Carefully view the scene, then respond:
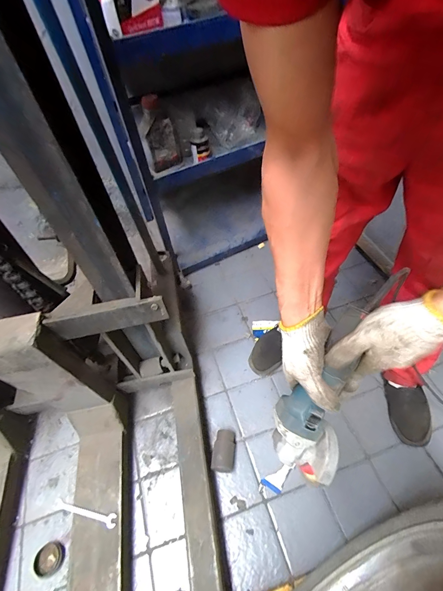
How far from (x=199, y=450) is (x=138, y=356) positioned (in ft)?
1.00

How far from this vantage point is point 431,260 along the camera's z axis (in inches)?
24.01

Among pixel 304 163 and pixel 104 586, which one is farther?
pixel 104 586

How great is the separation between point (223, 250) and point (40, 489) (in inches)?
39.70

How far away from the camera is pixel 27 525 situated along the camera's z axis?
0.75m

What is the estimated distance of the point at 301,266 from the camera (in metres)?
0.40

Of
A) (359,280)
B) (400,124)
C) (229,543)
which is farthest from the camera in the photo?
(359,280)

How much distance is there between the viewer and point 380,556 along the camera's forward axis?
553mm

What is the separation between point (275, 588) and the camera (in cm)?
64.7

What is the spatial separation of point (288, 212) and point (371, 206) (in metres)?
0.33

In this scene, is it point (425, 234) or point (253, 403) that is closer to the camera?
point (425, 234)

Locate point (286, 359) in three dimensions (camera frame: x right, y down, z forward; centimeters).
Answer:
(10.0, 9.7, 43.9)

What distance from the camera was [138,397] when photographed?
0.92m

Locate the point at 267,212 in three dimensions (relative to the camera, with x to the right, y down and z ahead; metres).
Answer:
(0.062, -0.111, 0.386)

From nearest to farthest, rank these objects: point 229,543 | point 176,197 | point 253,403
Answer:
1. point 229,543
2. point 253,403
3. point 176,197

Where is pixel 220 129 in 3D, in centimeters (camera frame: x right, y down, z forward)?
(-0.2, -64.0, 110.7)

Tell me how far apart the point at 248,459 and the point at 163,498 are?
250mm

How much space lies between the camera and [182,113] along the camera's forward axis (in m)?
0.99

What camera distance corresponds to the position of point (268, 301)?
3.667ft

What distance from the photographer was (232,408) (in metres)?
0.89

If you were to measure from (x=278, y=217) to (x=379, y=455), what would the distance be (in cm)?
77.8

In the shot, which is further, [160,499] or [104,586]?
[160,499]

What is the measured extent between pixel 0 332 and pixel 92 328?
151 mm
